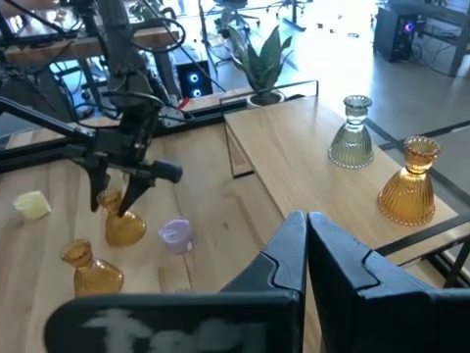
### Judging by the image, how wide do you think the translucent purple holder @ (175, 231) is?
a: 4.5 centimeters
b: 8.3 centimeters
a

